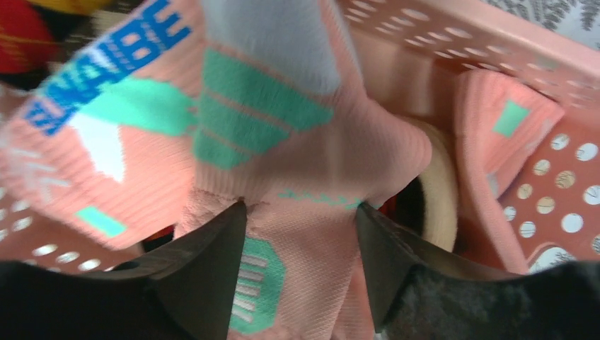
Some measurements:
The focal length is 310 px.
(1) What's the depth of the spot at (383, 179) in this frame?
Solution: 12.6 cm
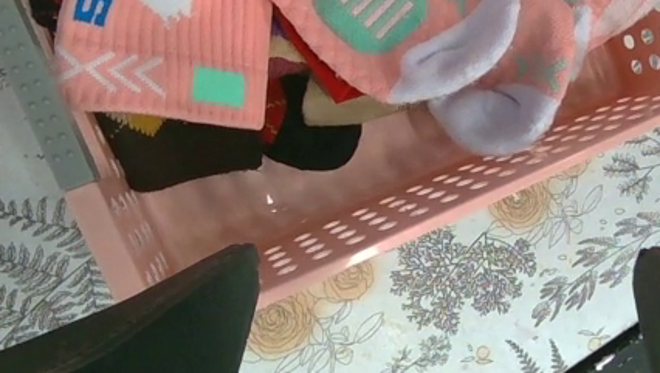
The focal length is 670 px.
(2) What's the depth of the spot at (420, 203) in this frame?
Solution: 29.6 cm
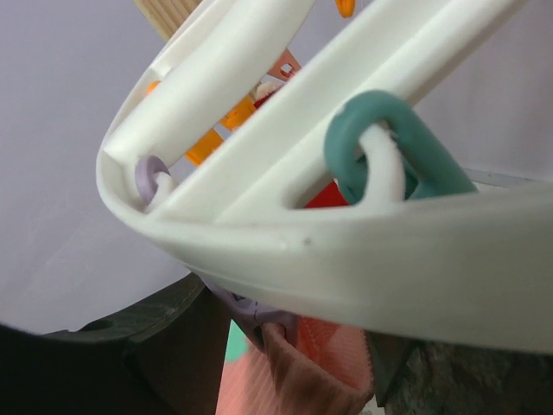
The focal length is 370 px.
(3) What's the depth of the spot at (46, 118) in this frame?
Solution: 60.9 cm
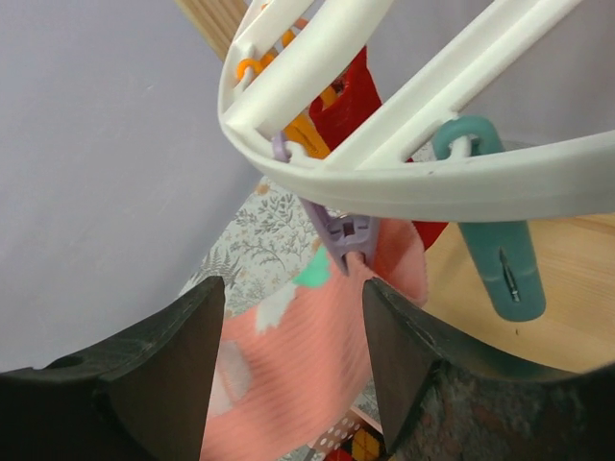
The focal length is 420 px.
(4) What's the depth of the spot at (533, 347) in this frame?
Solution: 46.2 cm
